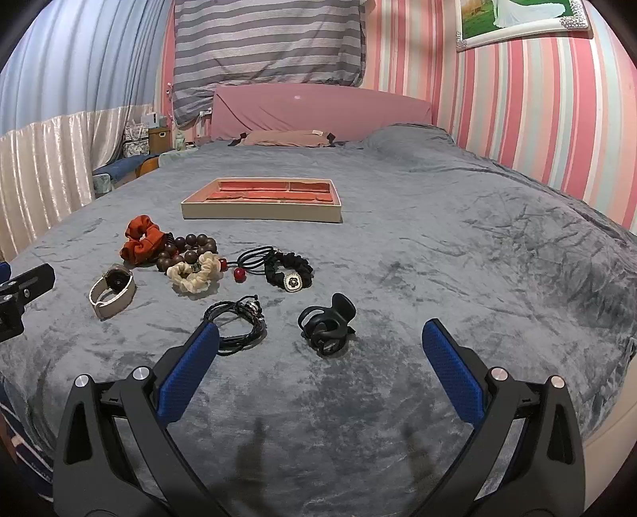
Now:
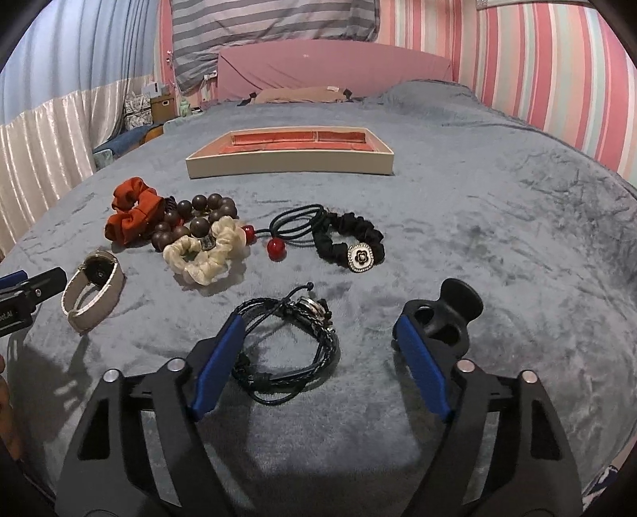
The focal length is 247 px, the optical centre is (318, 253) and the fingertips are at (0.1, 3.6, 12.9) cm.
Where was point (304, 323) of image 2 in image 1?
[249, 317]
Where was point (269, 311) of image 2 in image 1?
[229, 309]
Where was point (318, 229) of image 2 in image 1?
[267, 263]
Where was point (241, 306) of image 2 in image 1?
[213, 305]
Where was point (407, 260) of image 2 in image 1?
[329, 286]
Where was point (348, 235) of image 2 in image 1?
[290, 268]
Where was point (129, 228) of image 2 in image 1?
[140, 252]
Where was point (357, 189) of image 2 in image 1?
[307, 235]
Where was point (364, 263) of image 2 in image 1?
[294, 286]
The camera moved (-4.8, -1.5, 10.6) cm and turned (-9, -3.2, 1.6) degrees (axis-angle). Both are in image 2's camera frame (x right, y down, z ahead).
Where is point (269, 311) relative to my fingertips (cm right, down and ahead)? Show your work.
In image 1: (229, 309)
Lens distortion: too large to triangulate
Estimated depth ≈ 15.4 cm
Right of the camera ≈ -3.1 cm
Down from the camera ≈ 3.8 cm
From the fingertips = (right, down, depth) - fingertips = (-3.1, 3.8, 15.4) - (0.1, 3.6, 12.9) = (-3.2, 0.2, 2.5) cm
Between the fingers? no
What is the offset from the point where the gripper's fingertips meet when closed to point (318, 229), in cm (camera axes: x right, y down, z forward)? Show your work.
In image 1: (267, 263)
Lens distortion: small
Corrected for the turn = (267, 263) rotated by (9, 3.2, -1.6) degrees = (281, 225)
Disparity in x = 281 - 318 = -37 px
Pixels from centre = 281 - 318 = -37 px
Depth = (focal length * move right - pixels from centre * move ahead) / disparity = (247 * (-4.8) - (-37) * 10.6) / (-37) = (-1185.6 - (-392.2)) / (-37) = -793.4 / (-37) = 21.4 cm
Right of the camera = (x - centre x) * depth / focal length = (318 - 318) * 21.4 / 247 = 0.0 cm
Down from the camera = (y - centre y) * depth / focal length = (229 - 253) * 21.4 / 247 = -2.1 cm
From the fingertips = (right, down, depth) - fingertips = (0.0, -2.1, 21.4) - (0.1, 3.6, 12.9) = (-0.1, -5.7, 8.5) cm
Between the fingers? no
